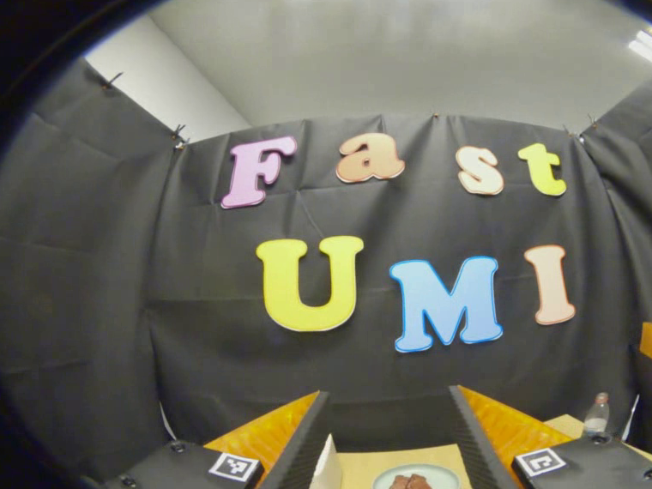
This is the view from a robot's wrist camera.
**Tell me if the spot at pixel 159,273 is nearer to the camera than 0.8 m.**
no

**What is the Euclidean distance between the spot at pixel 474,245 and the spot at pixel 246,105?**
2.872 m

**What is the distance between the spot at pixel 534,395 and the spot at pixel 419,165, measured point to point?**
1.068 m

**What distance is the spot at pixel 474,245 from the camera at?**
0.818 m

**How far does the camera sit from the spot at pixel 489,131?**
0.935 m

**camera to the spot at pixel 419,165 distance pls**
0.951 m

**Which one is less deep in the scene, the spot at pixel 534,395 or the spot at pixel 246,105?**
the spot at pixel 534,395

